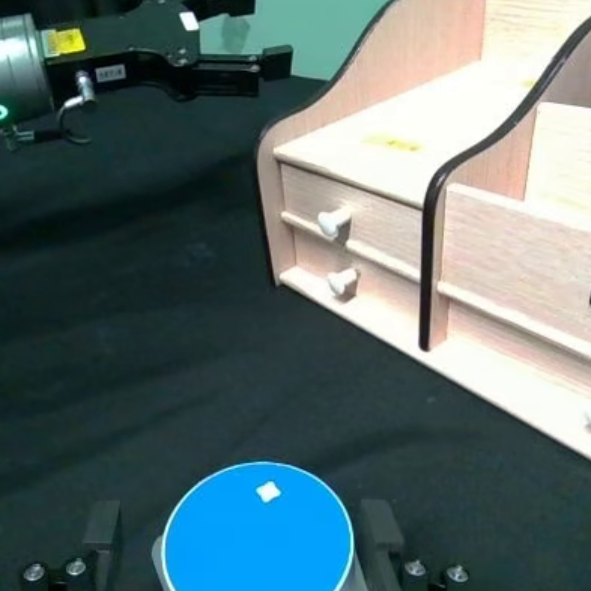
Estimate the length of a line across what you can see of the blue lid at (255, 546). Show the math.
True size ≈ 4.8 cm
Opposite edges: (163, 546), (352, 546)
Size in pixels = 352 - 163 = 189 px
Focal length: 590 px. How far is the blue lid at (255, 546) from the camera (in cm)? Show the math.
Depth = focal length * true size / size in pixels = 590 * 4.8 / 189 = 15.0 cm
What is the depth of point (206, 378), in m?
0.31
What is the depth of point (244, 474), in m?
0.16
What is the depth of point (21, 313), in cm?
39.2
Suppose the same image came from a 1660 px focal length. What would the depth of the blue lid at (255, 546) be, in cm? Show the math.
Depth = focal length * true size / size in pixels = 1660 * 4.8 / 189 = 42.2 cm
